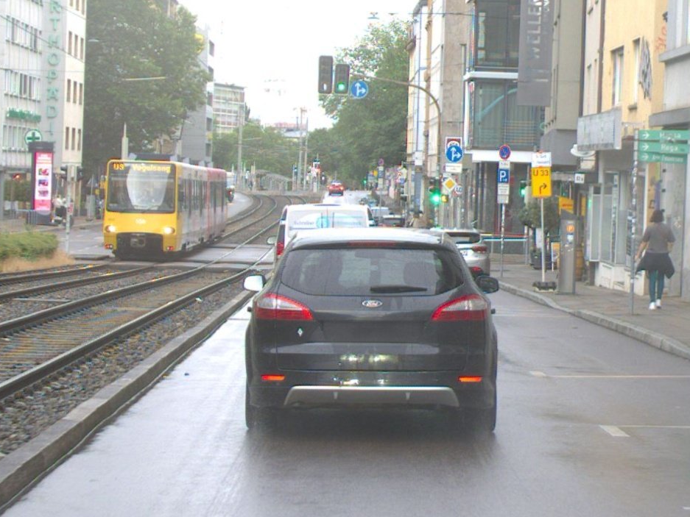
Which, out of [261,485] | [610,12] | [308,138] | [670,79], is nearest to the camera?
[261,485]

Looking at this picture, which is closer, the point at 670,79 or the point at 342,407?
the point at 342,407

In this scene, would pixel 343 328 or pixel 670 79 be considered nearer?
pixel 343 328

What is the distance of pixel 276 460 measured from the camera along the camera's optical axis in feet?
53.4

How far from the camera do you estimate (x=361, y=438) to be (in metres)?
17.1

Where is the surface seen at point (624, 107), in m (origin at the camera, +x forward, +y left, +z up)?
(60.54, -6.71, 3.62)

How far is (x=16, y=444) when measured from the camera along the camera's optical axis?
54.8 feet

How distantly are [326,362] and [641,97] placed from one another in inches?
1675

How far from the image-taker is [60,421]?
18277mm

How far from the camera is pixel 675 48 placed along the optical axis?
51183 millimetres

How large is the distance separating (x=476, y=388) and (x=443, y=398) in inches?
15.8

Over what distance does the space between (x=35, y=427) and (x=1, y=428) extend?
39 cm

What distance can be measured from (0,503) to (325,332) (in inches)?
184

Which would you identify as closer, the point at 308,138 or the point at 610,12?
the point at 308,138

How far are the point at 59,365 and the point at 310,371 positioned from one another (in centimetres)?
988

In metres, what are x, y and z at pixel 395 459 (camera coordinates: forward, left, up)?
(16.40, -0.33, -1.30)

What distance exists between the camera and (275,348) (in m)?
17.0

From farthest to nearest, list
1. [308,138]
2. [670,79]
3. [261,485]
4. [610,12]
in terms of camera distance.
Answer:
[610,12] > [670,79] > [308,138] > [261,485]

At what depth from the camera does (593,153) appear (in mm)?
61446

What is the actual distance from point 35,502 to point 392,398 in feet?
13.2

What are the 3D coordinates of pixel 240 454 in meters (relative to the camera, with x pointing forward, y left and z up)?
(16.95, 0.70, -1.31)

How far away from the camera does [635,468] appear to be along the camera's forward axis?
15479 mm

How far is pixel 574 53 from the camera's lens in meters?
72.1
